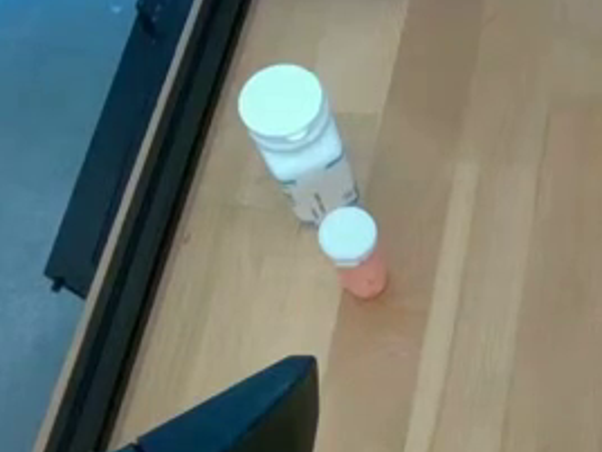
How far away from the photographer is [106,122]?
0.919 meters

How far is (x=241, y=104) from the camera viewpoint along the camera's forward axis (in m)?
0.346

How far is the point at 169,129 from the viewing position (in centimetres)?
43.6

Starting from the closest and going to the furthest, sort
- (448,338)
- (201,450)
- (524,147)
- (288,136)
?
(201,450)
(288,136)
(448,338)
(524,147)

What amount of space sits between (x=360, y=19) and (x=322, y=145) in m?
0.145

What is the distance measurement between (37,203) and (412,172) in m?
1.207

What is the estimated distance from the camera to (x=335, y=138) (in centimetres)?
35.6

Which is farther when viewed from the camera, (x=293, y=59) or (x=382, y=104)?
(x=293, y=59)

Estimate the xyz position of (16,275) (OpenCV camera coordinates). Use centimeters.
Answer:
(-49.6, 9.2, 142.5)

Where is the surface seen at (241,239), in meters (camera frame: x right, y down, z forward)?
(-0.030, 0.008, 0.413)

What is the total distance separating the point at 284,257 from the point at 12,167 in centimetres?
125.6

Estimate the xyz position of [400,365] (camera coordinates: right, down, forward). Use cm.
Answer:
(5.1, 7.0, 36.2)

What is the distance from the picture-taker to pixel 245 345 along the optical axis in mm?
386

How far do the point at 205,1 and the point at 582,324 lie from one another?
0.297m

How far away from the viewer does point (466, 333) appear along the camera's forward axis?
36.0cm

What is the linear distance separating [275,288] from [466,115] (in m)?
0.146

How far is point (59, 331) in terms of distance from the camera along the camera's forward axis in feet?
4.434

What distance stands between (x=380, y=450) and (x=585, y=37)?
10.56 inches

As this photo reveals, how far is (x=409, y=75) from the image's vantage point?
1.423ft

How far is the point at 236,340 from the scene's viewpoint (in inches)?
15.30

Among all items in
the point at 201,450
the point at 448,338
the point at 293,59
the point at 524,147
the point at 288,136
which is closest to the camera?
the point at 201,450

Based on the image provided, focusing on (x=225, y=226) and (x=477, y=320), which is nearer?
(x=477, y=320)

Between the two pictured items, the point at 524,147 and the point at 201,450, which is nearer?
the point at 201,450
